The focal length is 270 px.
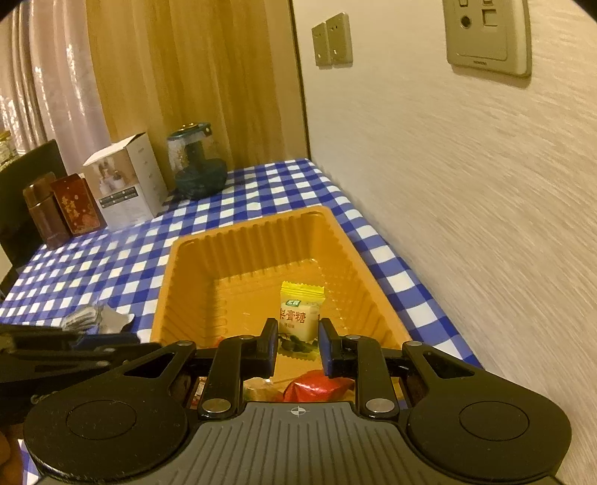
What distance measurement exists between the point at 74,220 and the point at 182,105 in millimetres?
412

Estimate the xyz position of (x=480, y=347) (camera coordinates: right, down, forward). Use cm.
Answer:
(18.4, 8.9, 22.6)

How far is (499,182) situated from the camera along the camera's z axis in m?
0.17

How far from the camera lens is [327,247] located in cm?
34.6

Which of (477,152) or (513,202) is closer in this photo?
(513,202)

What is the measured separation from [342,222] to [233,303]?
221mm

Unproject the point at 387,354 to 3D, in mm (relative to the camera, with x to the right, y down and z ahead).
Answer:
(31, 33, 89)

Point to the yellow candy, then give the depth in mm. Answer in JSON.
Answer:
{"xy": [300, 317], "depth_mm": 141}

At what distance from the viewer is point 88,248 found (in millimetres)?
527

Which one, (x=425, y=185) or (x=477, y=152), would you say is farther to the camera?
(x=425, y=185)

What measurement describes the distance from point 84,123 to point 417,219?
172.4 cm

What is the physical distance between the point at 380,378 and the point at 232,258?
12.74 inches

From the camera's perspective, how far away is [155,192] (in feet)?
1.97

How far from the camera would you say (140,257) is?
0.46 m

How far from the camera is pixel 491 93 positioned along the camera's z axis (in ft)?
0.47

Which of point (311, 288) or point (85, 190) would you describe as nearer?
point (311, 288)

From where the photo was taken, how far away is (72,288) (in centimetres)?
41.8

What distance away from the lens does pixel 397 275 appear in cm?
34.1
